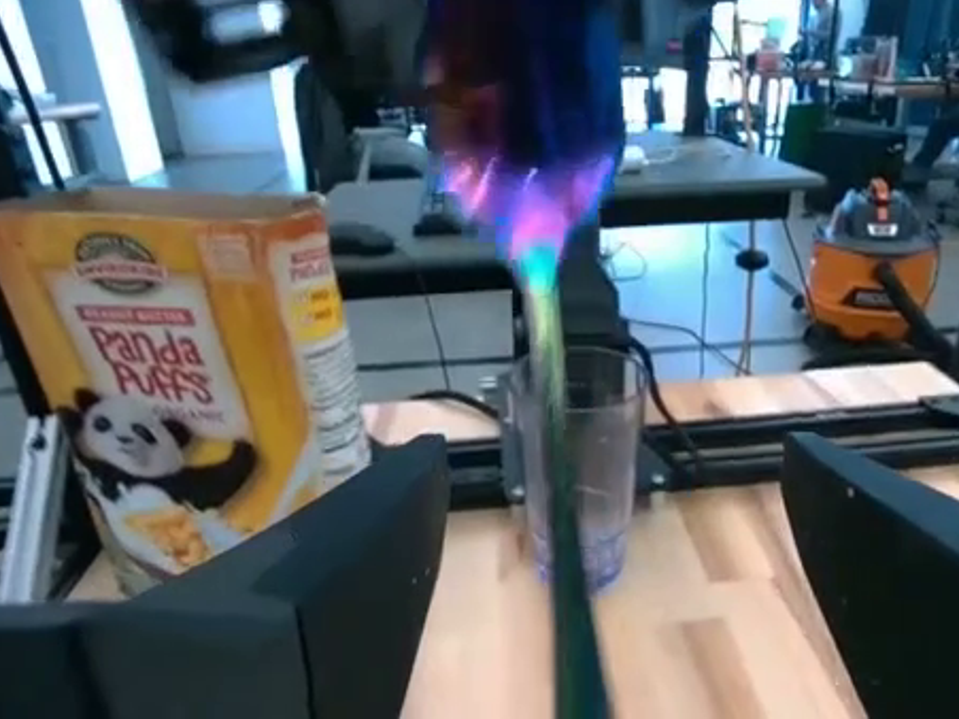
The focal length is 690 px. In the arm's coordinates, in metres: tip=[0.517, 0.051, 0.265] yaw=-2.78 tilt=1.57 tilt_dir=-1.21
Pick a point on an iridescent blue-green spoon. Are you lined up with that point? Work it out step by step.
Iridescent blue-green spoon: at (532, 188)
Spot straight below the gripper: below the picture
Offset right in the picture ≈ -0.014 m
Offset up in the picture ≈ 0.018 m
Picture right, in the arm's axes = (cos(yaw), sin(yaw)) = (cos(-2.78), sin(-2.78)) = (-0.935, -0.354)
Picture up, in the arm's axes = (-sin(yaw), cos(yaw)) = (0.354, -0.935)
Move = offset right × picture right + offset up × picture up = -0.014 × (-0.935, -0.354) + 0.018 × (0.354, -0.935) = (0.019, -0.012) m
Goal = tip + move = (0.517, 0.051) + (0.019, -0.012) = (0.536, 0.039) m
Distance to move = √(0.019² + (-0.012)²) = 0.022 m
Lined up (within 0.02 m)? 0.022 ≥ 0.02, so no
